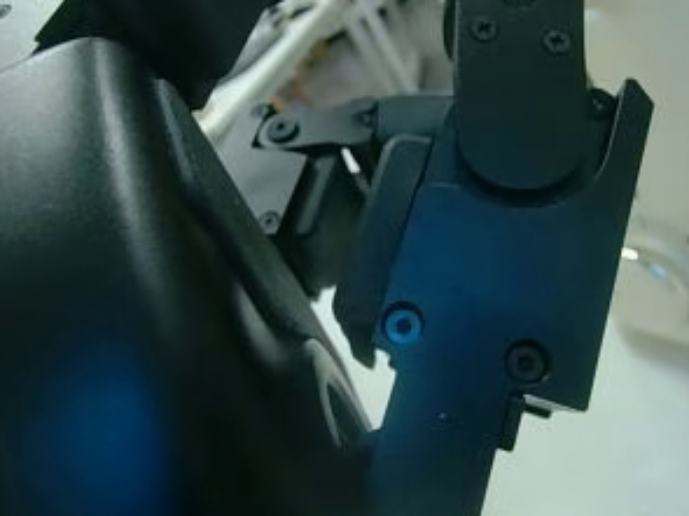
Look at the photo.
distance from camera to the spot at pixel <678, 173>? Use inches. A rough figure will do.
Its depth is about 7 inches.

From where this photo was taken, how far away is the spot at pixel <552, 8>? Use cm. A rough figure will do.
It's about 6 centimetres away.

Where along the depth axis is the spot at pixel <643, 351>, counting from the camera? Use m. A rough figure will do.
0.26 metres, roughly.

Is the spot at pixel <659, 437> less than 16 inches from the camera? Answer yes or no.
Yes.

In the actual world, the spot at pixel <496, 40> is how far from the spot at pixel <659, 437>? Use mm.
They're about 211 millimetres apart.

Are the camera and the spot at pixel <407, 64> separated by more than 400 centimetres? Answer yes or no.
No.

